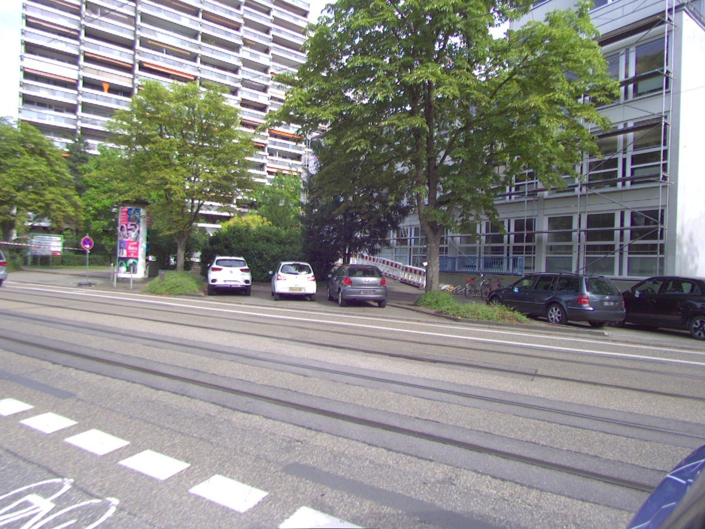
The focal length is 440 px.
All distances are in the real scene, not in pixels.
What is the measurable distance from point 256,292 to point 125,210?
27.5 feet

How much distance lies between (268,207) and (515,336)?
4189 cm

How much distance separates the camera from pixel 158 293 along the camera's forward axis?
17.6m

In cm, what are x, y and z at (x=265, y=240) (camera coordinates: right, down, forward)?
(-561, -149, 2781)

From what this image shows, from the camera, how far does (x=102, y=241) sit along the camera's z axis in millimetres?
40608

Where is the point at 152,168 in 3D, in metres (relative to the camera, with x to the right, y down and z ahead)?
(-9.96, -4.62, 21.22)

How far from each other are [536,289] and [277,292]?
8.80 meters

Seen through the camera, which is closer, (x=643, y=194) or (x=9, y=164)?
(x=643, y=194)

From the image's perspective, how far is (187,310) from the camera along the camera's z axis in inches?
488

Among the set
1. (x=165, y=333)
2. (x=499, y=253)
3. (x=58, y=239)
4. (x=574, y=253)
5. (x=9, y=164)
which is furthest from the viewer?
(x=58, y=239)

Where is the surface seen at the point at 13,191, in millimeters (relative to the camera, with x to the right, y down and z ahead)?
(-22046, -4531, 27280)

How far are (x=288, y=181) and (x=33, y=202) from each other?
33.2m

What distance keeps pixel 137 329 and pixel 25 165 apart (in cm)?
2767

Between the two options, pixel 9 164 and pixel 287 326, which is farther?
pixel 9 164

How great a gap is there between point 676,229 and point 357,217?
12.9m

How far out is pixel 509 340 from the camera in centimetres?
945

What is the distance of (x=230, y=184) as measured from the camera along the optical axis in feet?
65.7

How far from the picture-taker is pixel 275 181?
56690 mm

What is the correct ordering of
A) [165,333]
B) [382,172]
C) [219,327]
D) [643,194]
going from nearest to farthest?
1. [165,333]
2. [219,327]
3. [382,172]
4. [643,194]

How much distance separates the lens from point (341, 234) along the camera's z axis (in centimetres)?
2092

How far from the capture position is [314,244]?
22.2 meters

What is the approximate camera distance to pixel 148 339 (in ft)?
24.9
